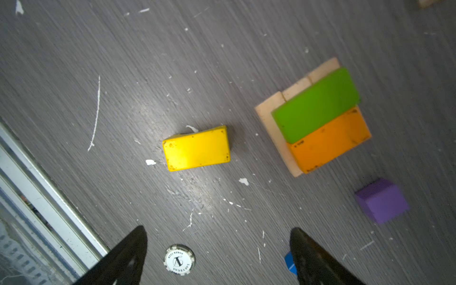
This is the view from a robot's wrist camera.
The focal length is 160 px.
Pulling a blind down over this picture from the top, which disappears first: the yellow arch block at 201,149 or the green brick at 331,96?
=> the green brick
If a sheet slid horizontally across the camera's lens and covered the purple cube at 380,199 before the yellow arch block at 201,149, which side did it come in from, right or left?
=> right
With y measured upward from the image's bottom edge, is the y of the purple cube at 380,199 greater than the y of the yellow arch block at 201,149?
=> no
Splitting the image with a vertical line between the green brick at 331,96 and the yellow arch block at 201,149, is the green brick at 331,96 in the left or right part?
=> right
